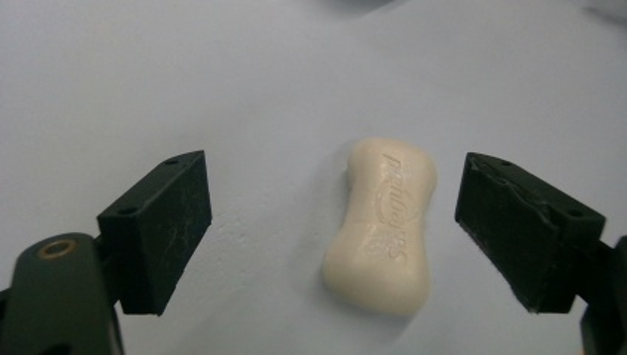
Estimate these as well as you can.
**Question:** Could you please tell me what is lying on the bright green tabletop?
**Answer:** The surface is pale grey, not green; soap is on it.

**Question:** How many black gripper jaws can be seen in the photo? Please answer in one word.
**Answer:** Two

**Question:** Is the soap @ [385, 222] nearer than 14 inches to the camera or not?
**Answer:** Yep

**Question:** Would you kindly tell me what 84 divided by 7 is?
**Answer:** 84 divided by 7 is 12.

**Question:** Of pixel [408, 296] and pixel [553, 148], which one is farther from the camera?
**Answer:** It would be pixel [553, 148].

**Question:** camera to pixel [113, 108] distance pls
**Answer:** Estimated at 7.7 inches.

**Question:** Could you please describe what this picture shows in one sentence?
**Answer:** A cream-coloured bar of soap with raised lettering lies on a pale surface, with a dark gripper jaw on either side of it.

